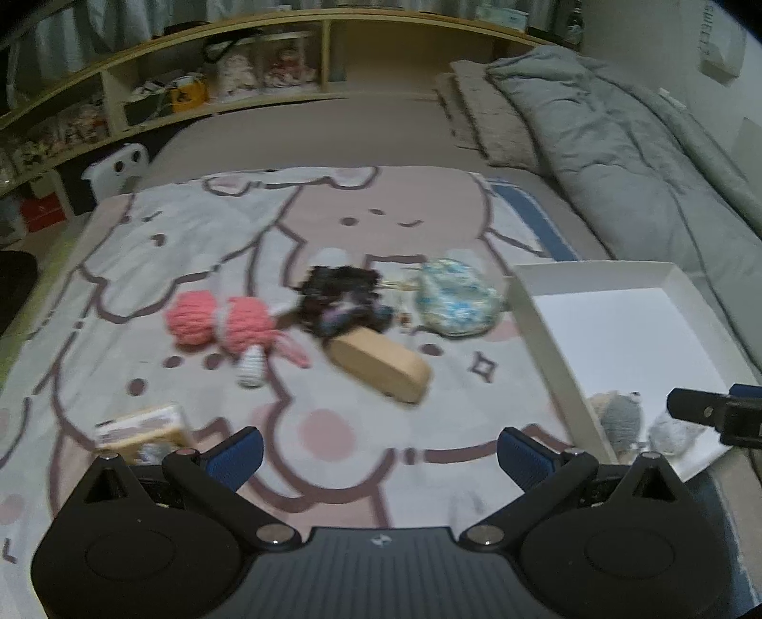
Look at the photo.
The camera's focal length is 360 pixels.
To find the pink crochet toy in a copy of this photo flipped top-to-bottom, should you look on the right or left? Left
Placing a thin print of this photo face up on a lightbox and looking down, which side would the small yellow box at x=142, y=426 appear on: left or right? Left
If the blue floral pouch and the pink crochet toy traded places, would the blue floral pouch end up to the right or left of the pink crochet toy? Left
